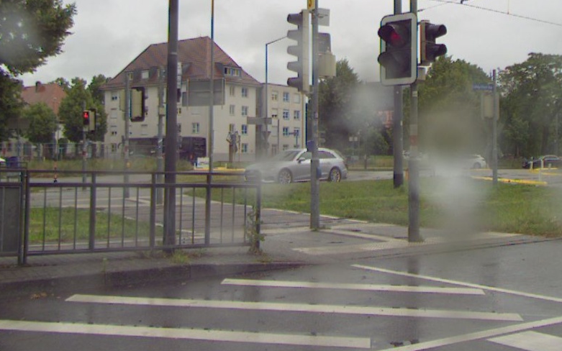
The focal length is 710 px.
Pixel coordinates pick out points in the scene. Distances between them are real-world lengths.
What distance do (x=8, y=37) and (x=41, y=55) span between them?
221 centimetres

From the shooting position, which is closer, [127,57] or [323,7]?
[323,7]

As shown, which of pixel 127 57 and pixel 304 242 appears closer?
pixel 304 242

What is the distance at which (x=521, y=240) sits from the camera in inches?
394

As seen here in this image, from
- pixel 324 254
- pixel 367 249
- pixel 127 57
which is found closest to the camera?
pixel 324 254

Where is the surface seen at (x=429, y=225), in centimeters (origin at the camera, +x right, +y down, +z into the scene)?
(242, 77, 1165)

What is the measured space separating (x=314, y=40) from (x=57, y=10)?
63.2ft

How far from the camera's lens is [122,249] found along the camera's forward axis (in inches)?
321

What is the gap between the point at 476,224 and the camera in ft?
38.9

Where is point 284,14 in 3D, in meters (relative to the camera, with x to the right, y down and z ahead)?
(0.06, -2.74, 12.43)

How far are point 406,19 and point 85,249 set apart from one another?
528 centimetres

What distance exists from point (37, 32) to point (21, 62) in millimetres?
1585

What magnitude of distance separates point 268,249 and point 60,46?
25.9 metres

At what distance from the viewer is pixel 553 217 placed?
1134 centimetres

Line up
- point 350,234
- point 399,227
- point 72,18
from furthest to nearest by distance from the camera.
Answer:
point 72,18, point 399,227, point 350,234

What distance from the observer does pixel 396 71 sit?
33.6ft

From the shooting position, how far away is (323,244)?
30.5ft

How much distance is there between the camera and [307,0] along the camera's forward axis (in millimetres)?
12336

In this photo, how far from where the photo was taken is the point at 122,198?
1851cm

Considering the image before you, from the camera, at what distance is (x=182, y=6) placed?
1822 centimetres

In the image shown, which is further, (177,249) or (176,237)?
(176,237)

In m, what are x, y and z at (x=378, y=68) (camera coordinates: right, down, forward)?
(1.43, -1.51, 10.30)

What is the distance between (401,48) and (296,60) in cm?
270
